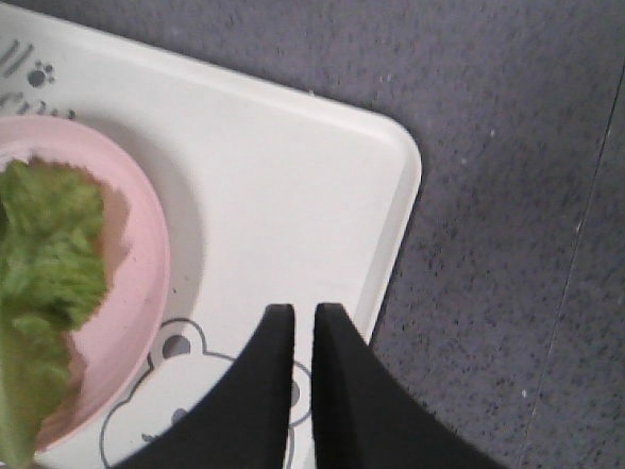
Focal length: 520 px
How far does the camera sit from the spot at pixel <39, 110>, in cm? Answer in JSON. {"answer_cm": 35.3}
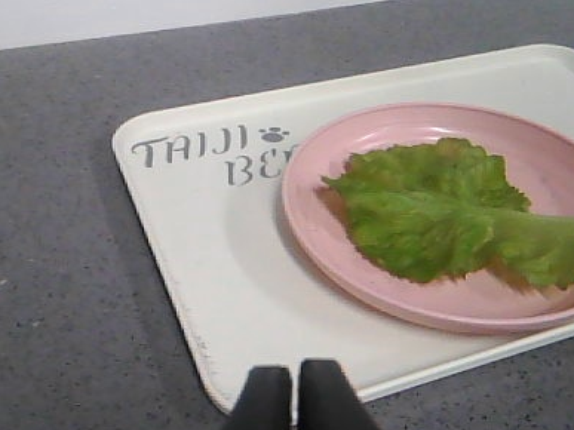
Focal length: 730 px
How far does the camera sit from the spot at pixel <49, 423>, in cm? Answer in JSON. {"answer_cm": 32.7}
